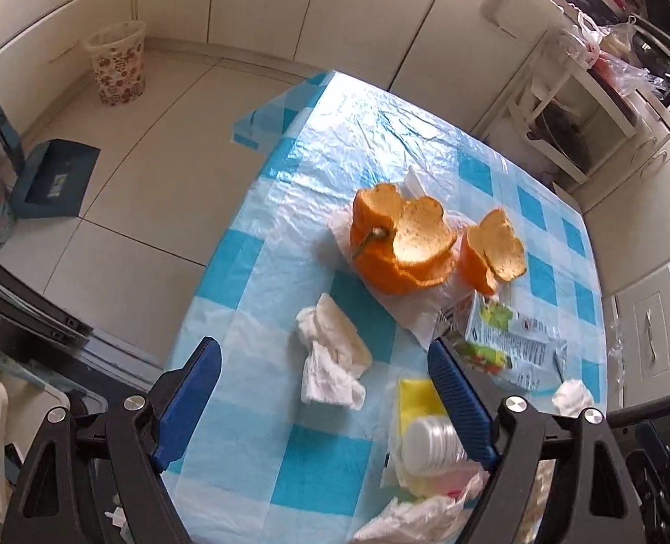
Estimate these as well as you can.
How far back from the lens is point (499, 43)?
65.9 cm from the camera.
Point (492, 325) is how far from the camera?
I'd say 20.7 cm.
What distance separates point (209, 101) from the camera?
About 82.5 cm.
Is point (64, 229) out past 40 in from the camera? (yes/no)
no
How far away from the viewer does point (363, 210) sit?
Maybe 18.6 cm.
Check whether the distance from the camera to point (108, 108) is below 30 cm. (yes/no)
no
